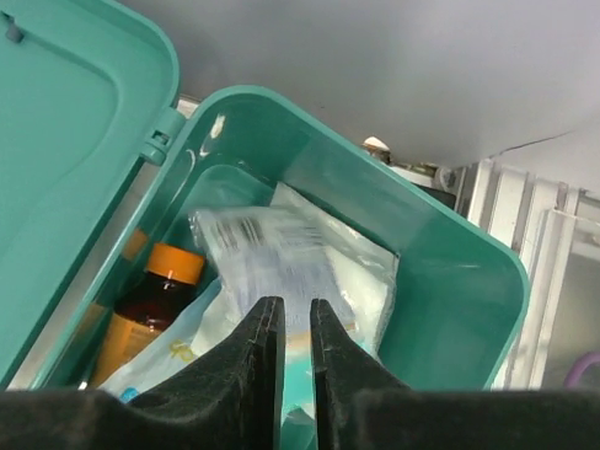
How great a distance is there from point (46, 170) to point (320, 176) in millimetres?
116

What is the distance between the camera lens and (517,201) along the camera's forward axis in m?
0.346

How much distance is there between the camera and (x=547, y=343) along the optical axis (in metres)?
0.344

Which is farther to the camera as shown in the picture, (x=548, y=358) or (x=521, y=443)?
(x=548, y=358)

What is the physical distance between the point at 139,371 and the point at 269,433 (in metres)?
0.134

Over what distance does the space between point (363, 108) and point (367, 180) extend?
107 millimetres

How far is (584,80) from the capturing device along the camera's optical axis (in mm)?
209

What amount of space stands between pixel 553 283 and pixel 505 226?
0.058 metres

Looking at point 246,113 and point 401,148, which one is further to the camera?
point 401,148

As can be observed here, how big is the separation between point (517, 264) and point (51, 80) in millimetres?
203

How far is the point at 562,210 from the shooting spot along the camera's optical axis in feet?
1.158

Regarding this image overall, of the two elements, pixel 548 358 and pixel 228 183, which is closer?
pixel 228 183

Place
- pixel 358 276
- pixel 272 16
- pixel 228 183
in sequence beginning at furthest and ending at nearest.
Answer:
pixel 228 183 → pixel 358 276 → pixel 272 16

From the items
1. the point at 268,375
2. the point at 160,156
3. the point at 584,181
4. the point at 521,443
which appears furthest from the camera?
the point at 584,181

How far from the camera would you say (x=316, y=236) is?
25.4 cm

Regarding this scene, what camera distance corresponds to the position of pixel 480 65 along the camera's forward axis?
21.7 cm

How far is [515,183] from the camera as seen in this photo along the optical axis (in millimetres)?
345

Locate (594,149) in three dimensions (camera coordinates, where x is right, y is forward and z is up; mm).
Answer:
(171, 275, 44)

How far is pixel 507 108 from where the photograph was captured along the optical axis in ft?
0.824

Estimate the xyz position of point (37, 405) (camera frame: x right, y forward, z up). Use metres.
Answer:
(-0.018, 0.033, -0.013)

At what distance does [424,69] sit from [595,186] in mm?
188

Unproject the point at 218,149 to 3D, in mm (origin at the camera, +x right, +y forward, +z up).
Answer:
(-44, 267, 41)

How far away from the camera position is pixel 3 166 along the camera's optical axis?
19.0 cm
